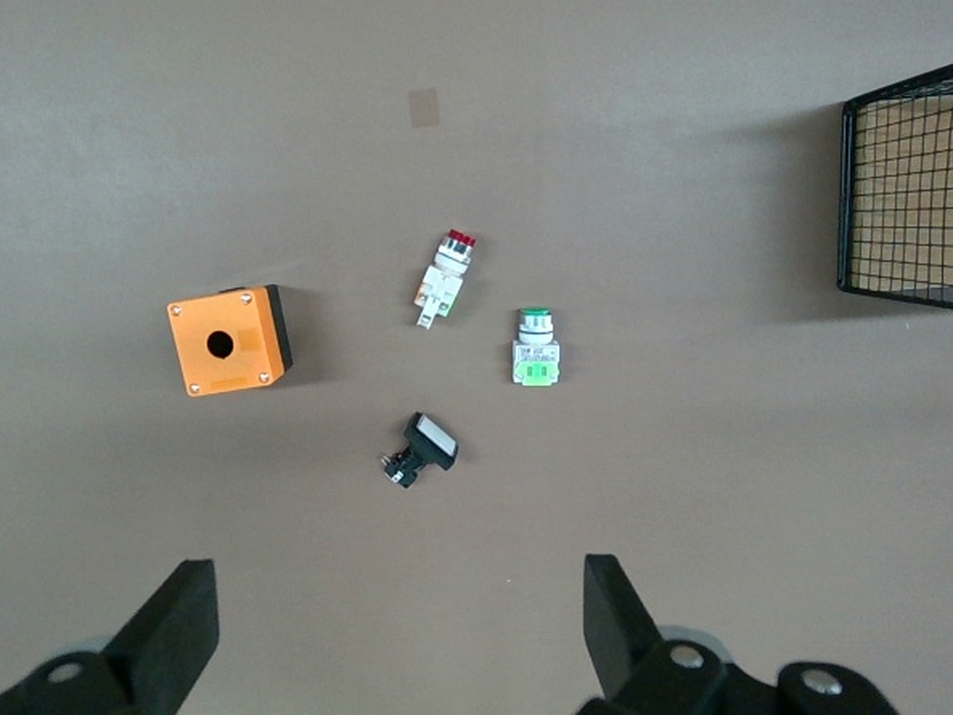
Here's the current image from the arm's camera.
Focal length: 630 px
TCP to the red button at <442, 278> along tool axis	13.8 in
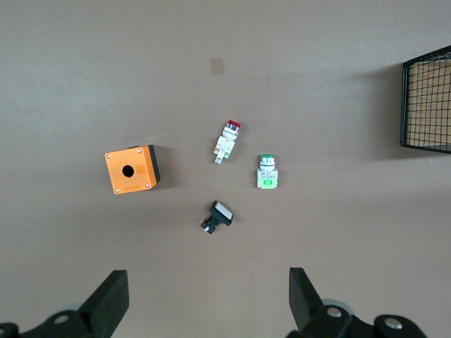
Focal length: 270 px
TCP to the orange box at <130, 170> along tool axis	13.3 in
